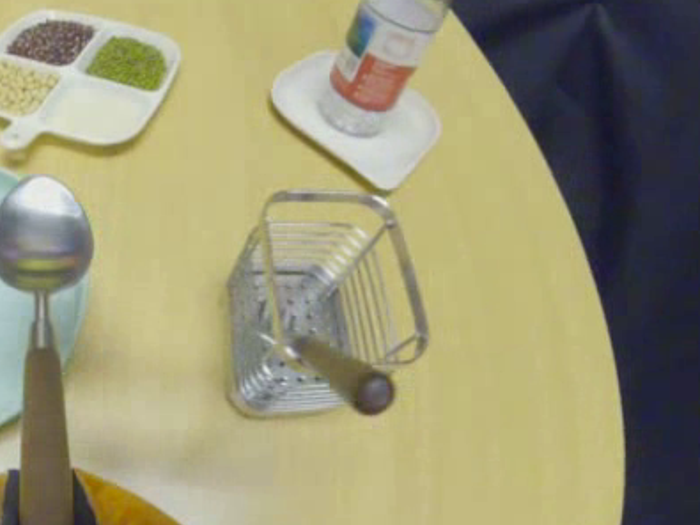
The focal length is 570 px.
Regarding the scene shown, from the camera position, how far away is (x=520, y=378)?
0.406 meters

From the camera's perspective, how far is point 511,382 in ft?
1.314

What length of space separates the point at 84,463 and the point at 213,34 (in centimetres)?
44.4

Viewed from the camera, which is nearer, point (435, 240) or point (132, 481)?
point (132, 481)

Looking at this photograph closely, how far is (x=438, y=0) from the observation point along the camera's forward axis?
1.192 feet

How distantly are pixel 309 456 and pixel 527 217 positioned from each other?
309mm

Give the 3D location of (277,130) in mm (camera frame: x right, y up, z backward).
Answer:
(-54, 120, -448)

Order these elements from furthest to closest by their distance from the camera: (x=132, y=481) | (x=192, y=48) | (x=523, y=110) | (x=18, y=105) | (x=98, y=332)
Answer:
(x=523, y=110)
(x=192, y=48)
(x=18, y=105)
(x=98, y=332)
(x=132, y=481)

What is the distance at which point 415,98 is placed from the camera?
0.518 metres

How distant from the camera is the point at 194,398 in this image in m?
0.306

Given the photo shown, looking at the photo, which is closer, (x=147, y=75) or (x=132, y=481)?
(x=132, y=481)

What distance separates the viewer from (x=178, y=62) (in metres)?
0.433

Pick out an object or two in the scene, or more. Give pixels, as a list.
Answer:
- wire cutlery holder (326,304)
- spoon (41,288)

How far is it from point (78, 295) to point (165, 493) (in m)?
0.137

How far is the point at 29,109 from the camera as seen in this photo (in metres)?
0.355

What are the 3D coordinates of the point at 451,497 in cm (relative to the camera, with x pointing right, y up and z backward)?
(8.4, -16.4, -33.6)

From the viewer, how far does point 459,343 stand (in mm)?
399

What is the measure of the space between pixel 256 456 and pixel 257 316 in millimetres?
91
